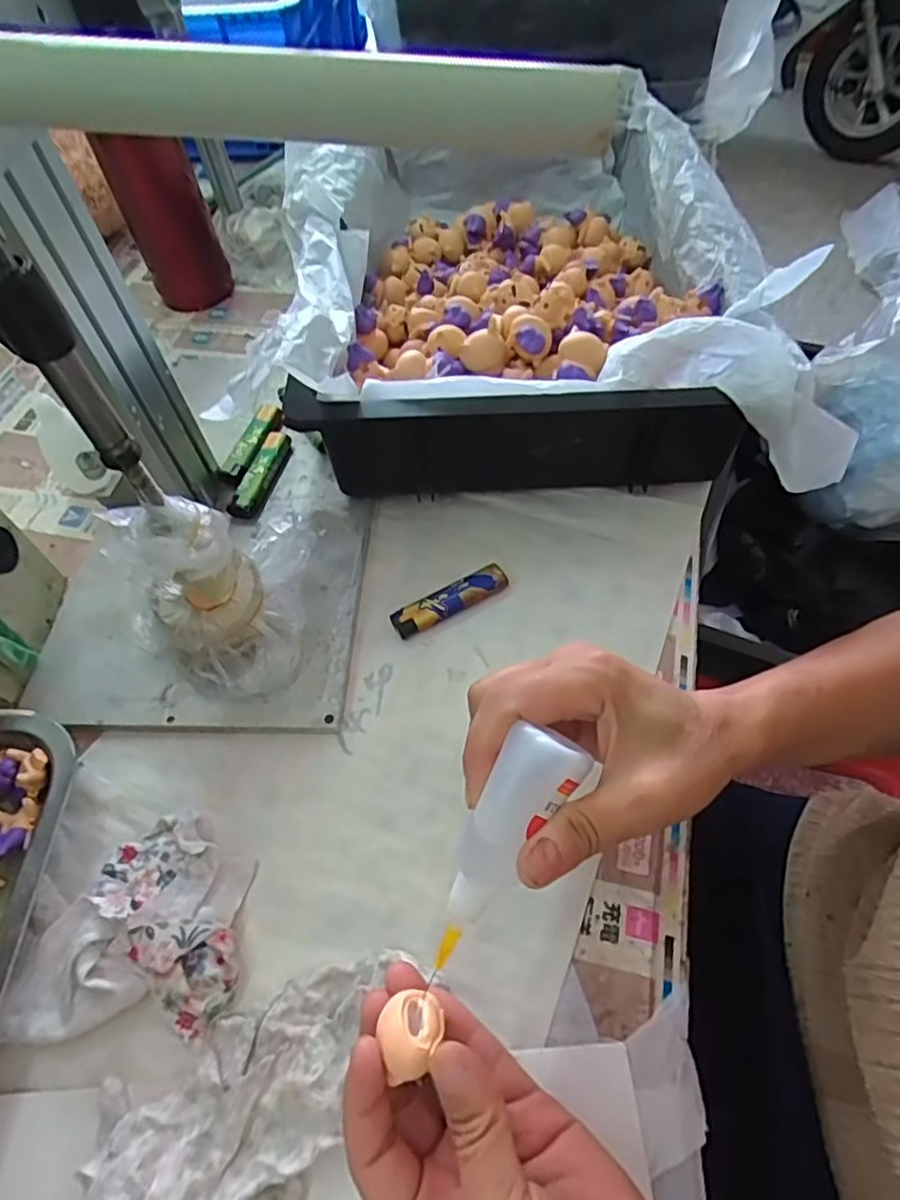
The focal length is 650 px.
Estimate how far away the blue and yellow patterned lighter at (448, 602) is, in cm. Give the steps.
Edge pixels: (394, 629), (505, 573)
Physical span ≈ 8.1 cm
Span in pixels = sqrt((505 - 394)^2 + (629 - 573)^2) = 124 px
Depth = focal length * physical span / span in pixels = 650 * 8.1 / 124 = 42.5 cm
